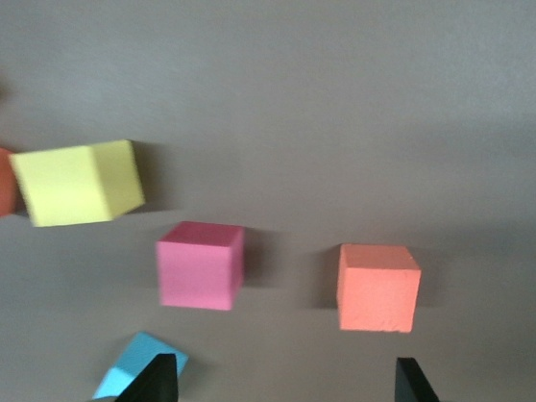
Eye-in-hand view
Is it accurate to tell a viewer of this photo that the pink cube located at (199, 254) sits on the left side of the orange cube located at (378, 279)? yes
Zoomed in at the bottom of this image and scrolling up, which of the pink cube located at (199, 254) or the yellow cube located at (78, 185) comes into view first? the pink cube
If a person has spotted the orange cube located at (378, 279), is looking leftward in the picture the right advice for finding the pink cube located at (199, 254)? yes
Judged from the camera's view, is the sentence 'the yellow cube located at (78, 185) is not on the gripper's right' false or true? true
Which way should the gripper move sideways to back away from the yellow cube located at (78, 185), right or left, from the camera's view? right
